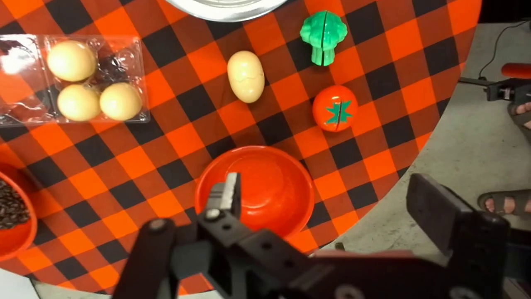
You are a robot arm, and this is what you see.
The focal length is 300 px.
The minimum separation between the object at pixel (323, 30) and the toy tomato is 27mm.
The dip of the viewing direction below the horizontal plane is 68°.
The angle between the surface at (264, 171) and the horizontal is 2°.
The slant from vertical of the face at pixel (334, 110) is 72°.
